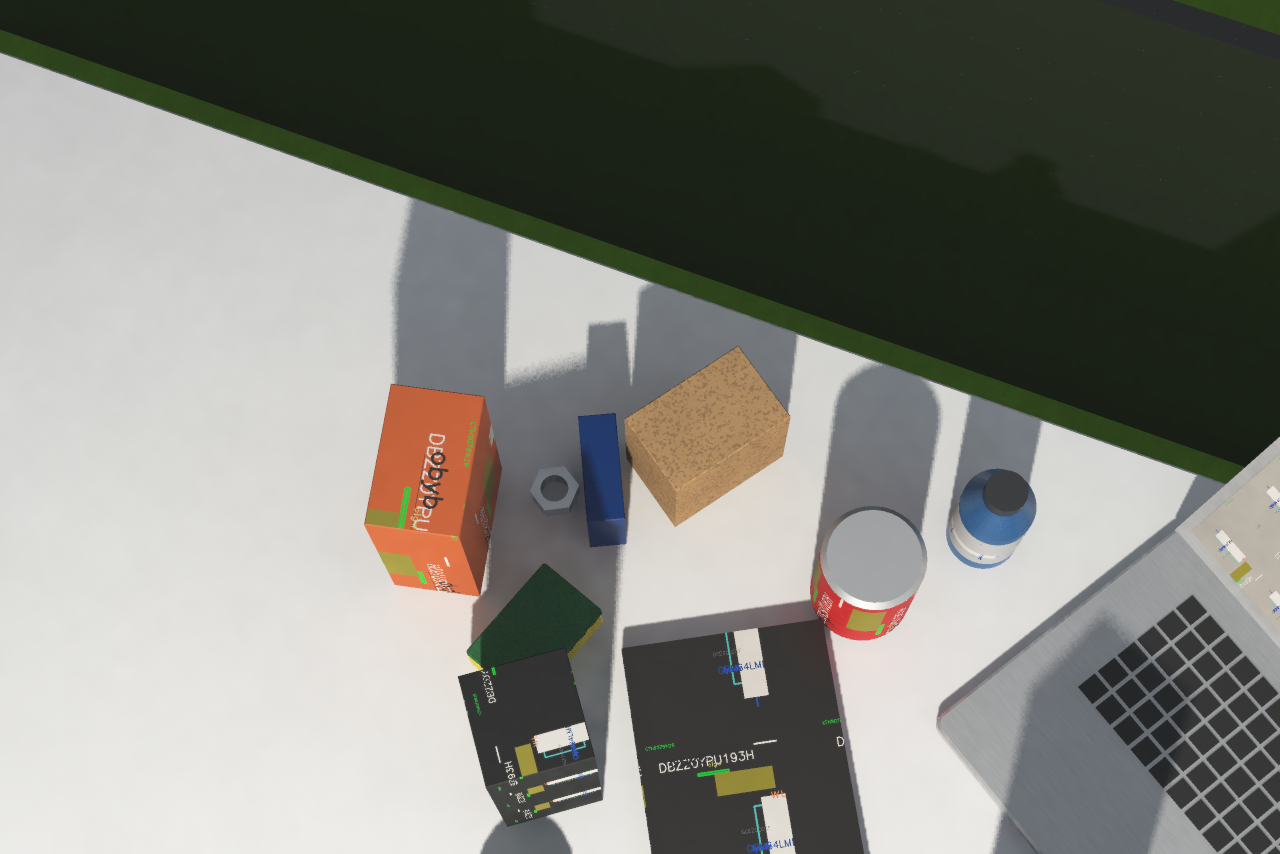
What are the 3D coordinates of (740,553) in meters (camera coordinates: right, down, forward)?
(0.075, 0.094, 1.550)

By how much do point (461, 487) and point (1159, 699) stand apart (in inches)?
20.86

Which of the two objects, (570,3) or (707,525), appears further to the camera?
(570,3)

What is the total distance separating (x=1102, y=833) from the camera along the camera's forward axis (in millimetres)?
1473

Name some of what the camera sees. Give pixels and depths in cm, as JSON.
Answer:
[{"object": "nut", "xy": [552, 477], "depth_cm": 155.7}]

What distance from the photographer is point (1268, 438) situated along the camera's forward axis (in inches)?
86.21

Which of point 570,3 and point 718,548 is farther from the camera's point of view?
point 570,3

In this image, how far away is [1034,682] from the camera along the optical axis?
150.6 cm

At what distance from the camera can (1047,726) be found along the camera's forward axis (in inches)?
58.91

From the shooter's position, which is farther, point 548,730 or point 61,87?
point 61,87

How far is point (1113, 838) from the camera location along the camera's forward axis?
57.94 inches

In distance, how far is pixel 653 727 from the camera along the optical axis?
1494 millimetres

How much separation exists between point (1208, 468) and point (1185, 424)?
7.8cm

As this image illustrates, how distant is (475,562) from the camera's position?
4.867 ft

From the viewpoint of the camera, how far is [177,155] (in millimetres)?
1652

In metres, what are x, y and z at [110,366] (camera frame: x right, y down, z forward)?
(-0.407, -0.046, 1.598)

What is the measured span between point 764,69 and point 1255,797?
762 mm

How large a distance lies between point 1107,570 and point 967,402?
0.164 metres
